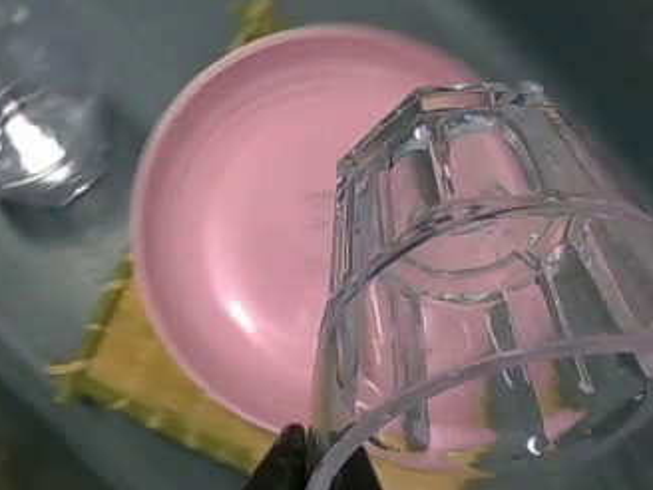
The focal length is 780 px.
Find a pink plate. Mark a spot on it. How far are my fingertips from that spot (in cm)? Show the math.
Where the fingertips would meet: pixel (323, 443), depth ≈ 14.9 cm
Pink plate: pixel (237, 170), depth ≈ 37.9 cm
Forward = object depth - fingertip depth = 37.9 - 14.9 = 23.0 cm
Right of the fingertips ≈ -5.1 cm
Down from the fingertips ≈ -10.3 cm
Straight-line distance = √(forward² + right² + down²) = √(23.0² + (-5.1)² + (-10.3)²) = 25.7 cm
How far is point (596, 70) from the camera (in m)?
0.409
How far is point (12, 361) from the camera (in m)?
0.381
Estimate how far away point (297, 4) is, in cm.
40.4
